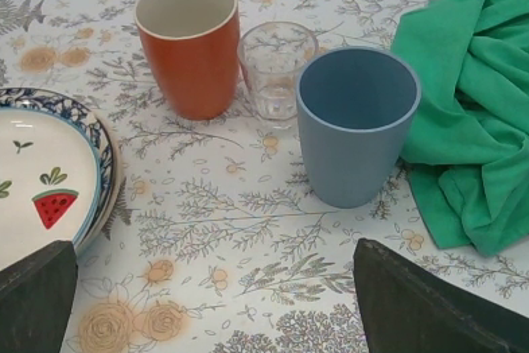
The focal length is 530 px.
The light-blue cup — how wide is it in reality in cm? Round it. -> 7
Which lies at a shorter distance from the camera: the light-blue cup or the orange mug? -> light-blue cup
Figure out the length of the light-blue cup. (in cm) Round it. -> 11
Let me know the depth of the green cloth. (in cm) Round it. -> 33
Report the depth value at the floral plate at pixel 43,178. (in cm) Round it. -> 41
